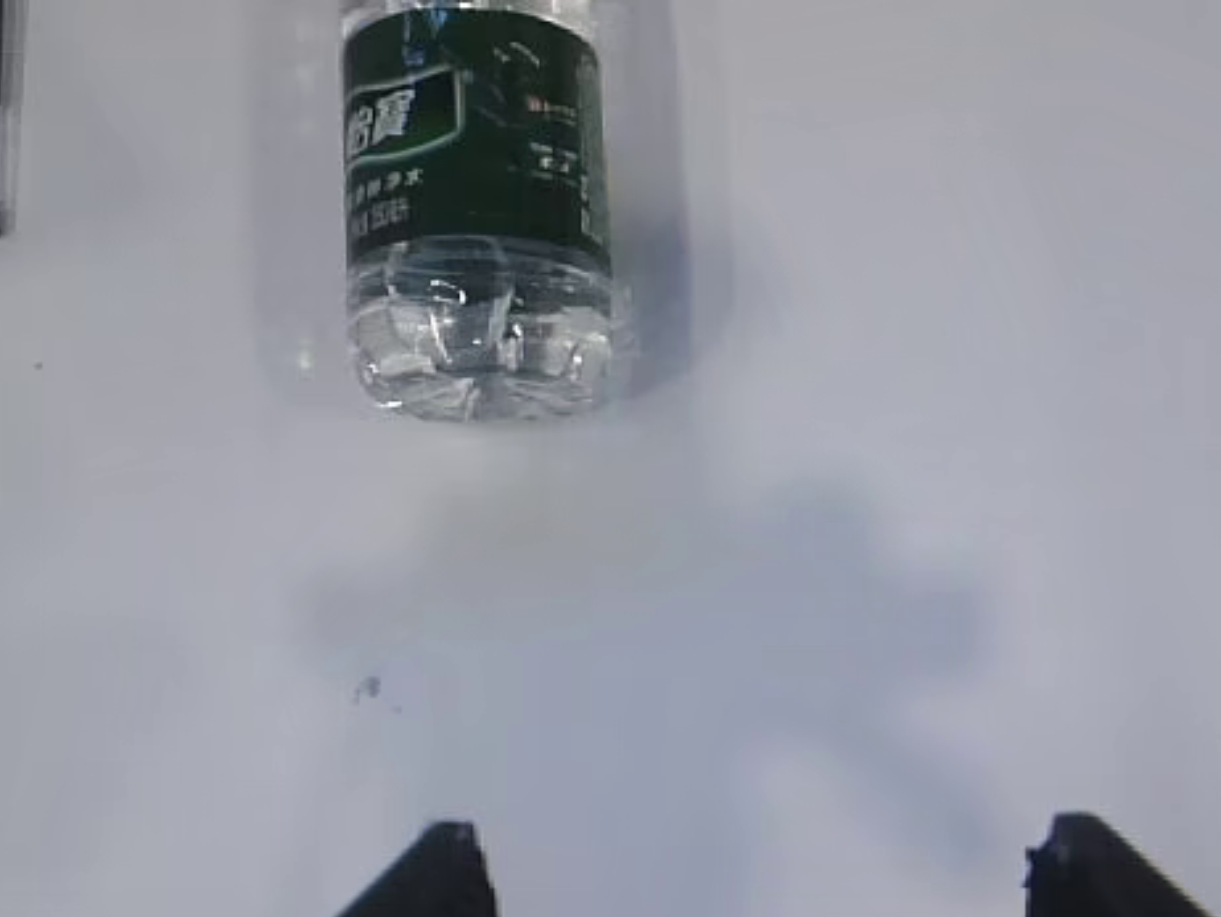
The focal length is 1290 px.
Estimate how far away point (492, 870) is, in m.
0.325
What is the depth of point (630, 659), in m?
0.328
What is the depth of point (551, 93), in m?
0.294
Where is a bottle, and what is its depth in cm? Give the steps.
Position in the image: (487, 318)
Edge pixels: (347, 212), (606, 205)
Apparent size = sqrt((606 - 347)**2 + (212 - 205)**2) = 259 px
Actual size ~ 5.8 cm
Distance from the camera = focal length * actual size / apparent size = 1290 * 5.8 / 259 = 28.9 cm
